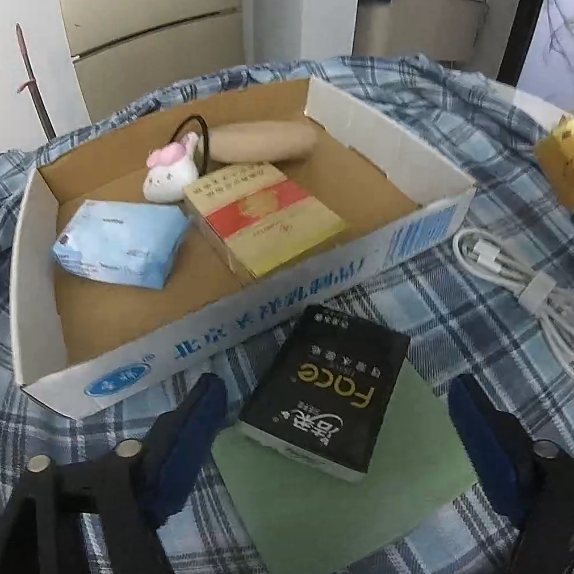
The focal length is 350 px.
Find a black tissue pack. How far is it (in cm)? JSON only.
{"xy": [330, 389], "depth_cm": 12.0}
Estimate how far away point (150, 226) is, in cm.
16.0
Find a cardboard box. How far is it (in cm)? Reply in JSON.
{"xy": [247, 315], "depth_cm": 13.6}
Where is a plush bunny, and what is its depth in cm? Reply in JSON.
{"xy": [170, 174], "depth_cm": 18.8}
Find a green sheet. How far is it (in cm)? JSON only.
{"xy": [338, 503], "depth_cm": 11.1}
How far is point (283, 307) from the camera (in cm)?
14.9
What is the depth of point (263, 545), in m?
0.098
